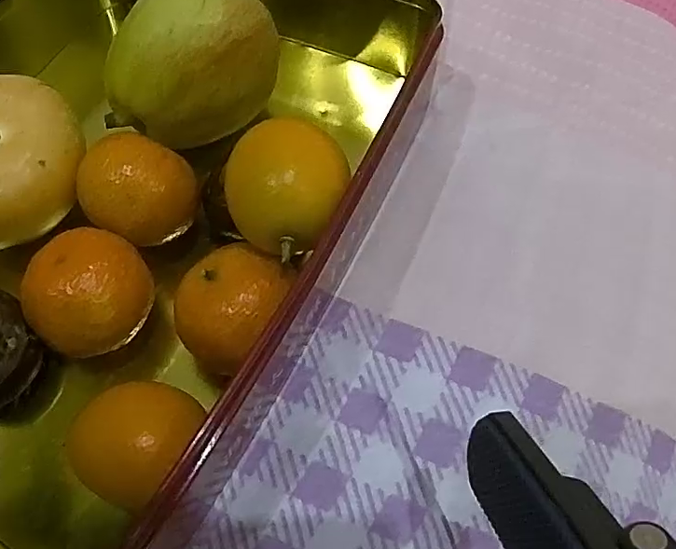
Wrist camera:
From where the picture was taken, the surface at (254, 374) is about 13.1 centimeters away.
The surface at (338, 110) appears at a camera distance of 22.9 centimeters.
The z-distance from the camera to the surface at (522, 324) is 19.0 centimeters.
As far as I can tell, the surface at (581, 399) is 17.7 centimeters from the camera.
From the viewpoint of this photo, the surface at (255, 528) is 15.5 centimeters away.
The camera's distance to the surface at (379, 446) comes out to 16.8 centimeters.
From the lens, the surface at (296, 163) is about 15.2 centimeters away.
